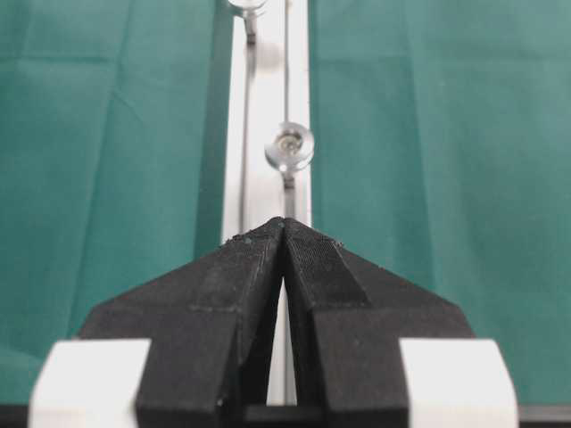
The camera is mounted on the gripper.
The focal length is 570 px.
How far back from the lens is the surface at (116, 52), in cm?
around 47.9 cm
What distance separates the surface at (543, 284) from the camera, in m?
around 0.382 m
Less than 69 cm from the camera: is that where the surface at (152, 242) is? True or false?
true
